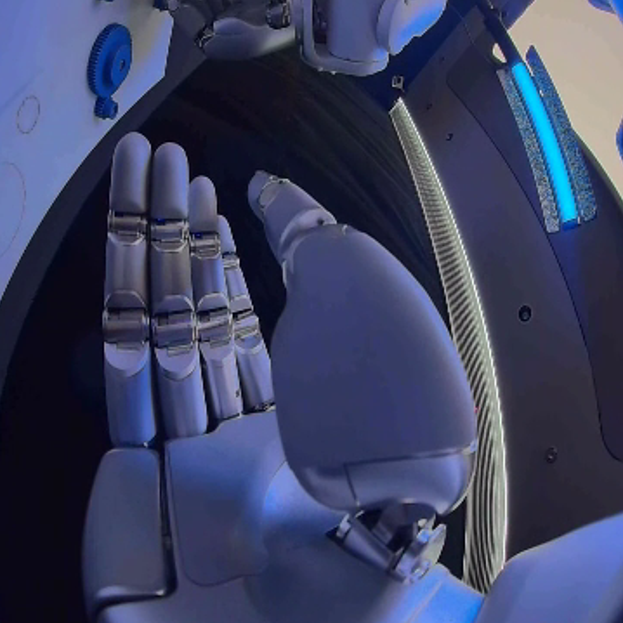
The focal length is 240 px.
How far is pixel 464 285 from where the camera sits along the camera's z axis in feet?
4.309

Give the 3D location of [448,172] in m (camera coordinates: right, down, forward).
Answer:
(1.071, -0.803, 1.496)

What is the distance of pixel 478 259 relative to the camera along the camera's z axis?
1.249 metres

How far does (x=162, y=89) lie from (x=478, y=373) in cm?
160.9

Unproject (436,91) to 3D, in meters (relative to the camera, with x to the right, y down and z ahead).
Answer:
(1.228, -1.575, 1.619)

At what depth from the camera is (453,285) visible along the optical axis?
4.503ft

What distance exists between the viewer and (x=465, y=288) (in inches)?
51.23

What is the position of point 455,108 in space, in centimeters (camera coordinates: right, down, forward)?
(124.1, -127.4, 143.6)

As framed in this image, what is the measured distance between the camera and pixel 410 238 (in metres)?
1.362

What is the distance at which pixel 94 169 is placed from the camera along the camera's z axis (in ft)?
0.643

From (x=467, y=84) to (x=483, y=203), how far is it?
0.929 meters

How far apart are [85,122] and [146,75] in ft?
0.431

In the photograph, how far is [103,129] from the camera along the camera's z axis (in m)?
0.167

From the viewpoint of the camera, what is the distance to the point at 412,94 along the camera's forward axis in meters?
1.927

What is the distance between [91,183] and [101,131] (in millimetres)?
70

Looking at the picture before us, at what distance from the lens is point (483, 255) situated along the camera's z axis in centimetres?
122.1
